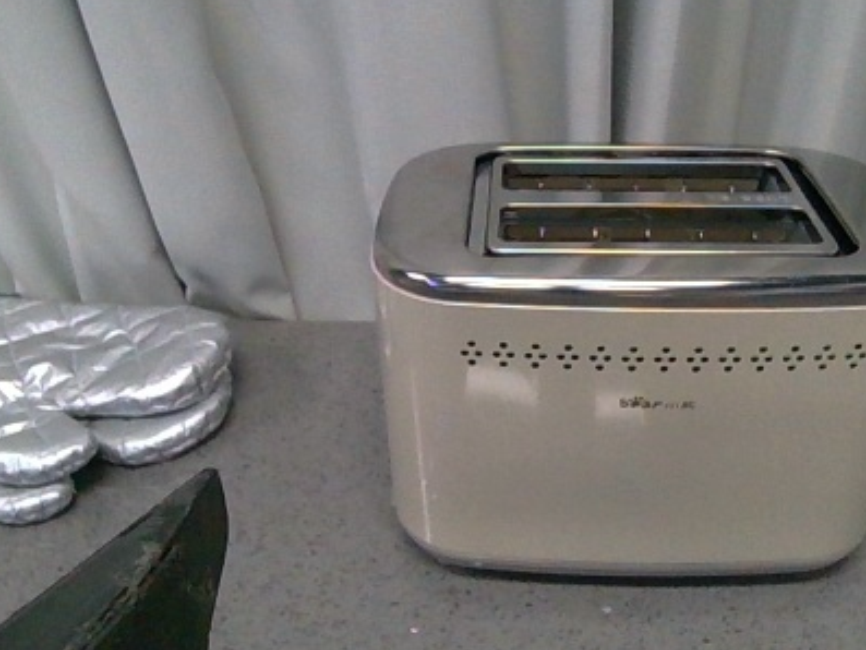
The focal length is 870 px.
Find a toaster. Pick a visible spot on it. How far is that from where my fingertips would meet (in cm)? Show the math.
Where the fingertips would meet: pixel (564, 493), depth ~ 10.0 cm
Toaster: pixel (653, 347), depth ~ 35.2 cm
Forward = object depth - fingertip depth = 35.2 - 10.0 = 25.2 cm
Right of the fingertips ~ 5.6 cm
Down from the fingertips ~ -0.2 cm
Total distance = sqrt(forward**2 + right**2 + down**2) = sqrt(25.2**2 + 5.6**2 + (-0.2)**2) = 25.8 cm
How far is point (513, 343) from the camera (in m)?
0.35
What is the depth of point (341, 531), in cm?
46.9
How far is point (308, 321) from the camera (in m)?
0.65
